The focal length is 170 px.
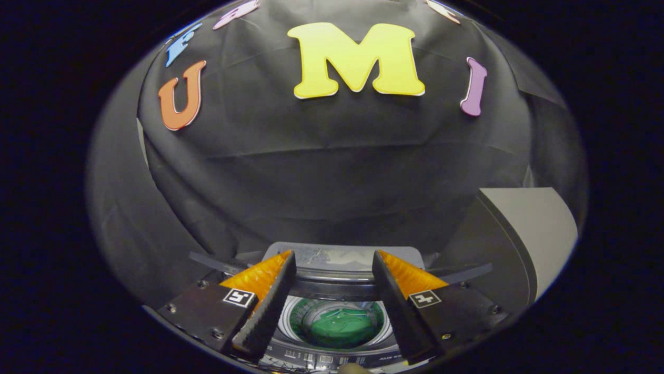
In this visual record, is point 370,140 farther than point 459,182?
No

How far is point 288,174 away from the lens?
55.0 cm

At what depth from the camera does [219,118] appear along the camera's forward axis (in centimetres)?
42.1

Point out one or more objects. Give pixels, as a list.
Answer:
- control panel [312,360]
- green garment [341,325]
- grey curved panel [528,233]

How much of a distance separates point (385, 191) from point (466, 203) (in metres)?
0.466

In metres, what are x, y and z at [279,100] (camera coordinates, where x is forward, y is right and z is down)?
(0.404, -0.150, -0.278)

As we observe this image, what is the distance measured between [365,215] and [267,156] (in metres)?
0.448

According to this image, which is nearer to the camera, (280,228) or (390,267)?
(390,267)

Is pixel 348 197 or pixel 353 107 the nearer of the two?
pixel 353 107

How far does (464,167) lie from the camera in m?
0.516

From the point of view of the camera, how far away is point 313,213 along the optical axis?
65.7cm

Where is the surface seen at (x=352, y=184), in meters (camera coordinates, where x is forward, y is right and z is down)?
(0.571, 0.070, -0.009)

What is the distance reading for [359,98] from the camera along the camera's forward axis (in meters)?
0.398

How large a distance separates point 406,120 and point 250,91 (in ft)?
1.563

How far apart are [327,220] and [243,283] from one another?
603 mm

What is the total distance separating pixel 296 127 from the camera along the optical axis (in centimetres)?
45.5

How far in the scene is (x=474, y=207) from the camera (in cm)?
20.7

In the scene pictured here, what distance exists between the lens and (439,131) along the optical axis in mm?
441
